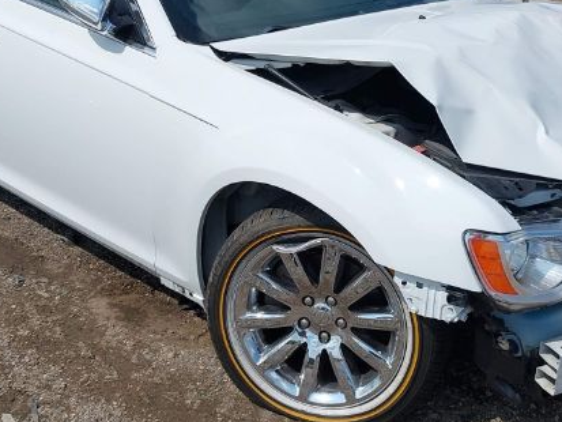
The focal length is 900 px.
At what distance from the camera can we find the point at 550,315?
262 cm

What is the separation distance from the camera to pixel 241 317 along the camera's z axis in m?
3.03

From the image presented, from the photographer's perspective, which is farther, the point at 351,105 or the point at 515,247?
the point at 351,105

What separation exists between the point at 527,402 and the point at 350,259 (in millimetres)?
907

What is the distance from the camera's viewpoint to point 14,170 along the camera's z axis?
3.90 m

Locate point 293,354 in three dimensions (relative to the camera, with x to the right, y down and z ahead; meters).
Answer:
(0.04, 0.50, 3.14)

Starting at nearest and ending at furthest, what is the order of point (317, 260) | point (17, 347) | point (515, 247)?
point (515, 247), point (317, 260), point (17, 347)

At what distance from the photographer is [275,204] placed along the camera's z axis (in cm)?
293

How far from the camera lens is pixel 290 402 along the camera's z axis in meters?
3.04

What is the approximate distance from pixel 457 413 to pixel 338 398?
0.45 metres

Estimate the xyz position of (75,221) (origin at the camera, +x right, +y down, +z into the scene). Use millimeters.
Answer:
(-826, 40, 3650)

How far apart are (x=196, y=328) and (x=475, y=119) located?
147 centimetres

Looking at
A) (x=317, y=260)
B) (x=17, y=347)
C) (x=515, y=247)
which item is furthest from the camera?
(x=17, y=347)

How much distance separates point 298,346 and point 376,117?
2.75 feet

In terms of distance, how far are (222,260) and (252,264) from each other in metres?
0.11

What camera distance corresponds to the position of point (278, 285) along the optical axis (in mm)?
2986

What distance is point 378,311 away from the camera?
2.86 m

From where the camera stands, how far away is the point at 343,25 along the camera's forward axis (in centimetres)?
338

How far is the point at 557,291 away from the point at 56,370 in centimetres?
186

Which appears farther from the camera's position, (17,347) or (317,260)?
(17,347)

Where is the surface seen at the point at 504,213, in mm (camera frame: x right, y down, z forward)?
(628, 6, 2500)

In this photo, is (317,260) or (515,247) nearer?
(515,247)

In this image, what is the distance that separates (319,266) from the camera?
2946 mm
